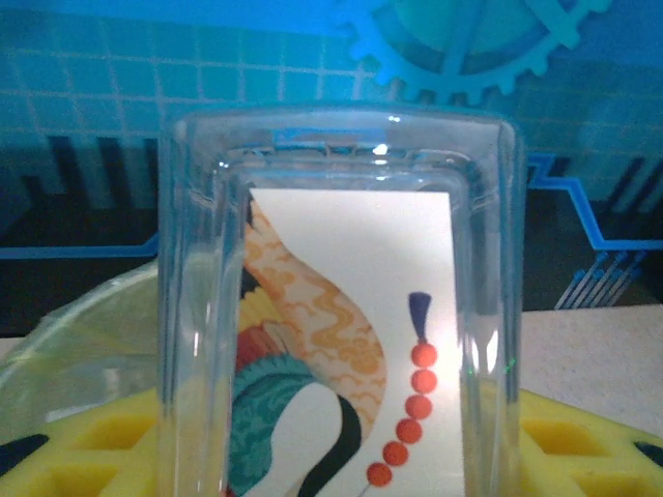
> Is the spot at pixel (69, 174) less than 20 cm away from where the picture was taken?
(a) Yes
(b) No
b
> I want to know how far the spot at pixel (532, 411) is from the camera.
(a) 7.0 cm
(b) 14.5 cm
a
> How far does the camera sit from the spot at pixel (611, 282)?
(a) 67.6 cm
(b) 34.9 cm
a
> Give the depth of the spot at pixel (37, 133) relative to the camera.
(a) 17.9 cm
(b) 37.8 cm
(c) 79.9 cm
b
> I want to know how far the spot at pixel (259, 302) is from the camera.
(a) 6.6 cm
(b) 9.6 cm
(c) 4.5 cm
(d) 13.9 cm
a
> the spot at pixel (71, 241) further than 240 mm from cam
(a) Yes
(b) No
a
